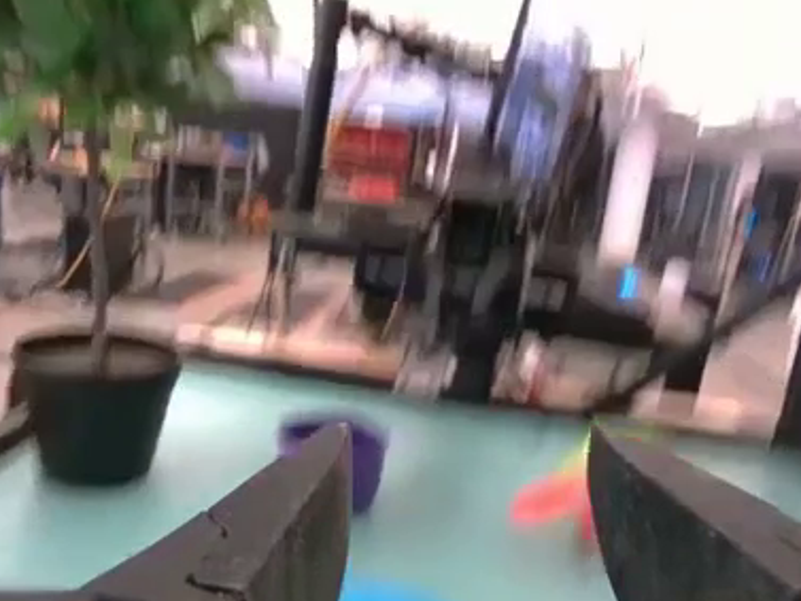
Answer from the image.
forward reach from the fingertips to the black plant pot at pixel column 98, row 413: 33 cm
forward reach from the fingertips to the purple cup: 39 cm
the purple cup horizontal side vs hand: left
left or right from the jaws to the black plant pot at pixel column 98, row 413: left
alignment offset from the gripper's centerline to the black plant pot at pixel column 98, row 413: 23 cm left / 16 cm down
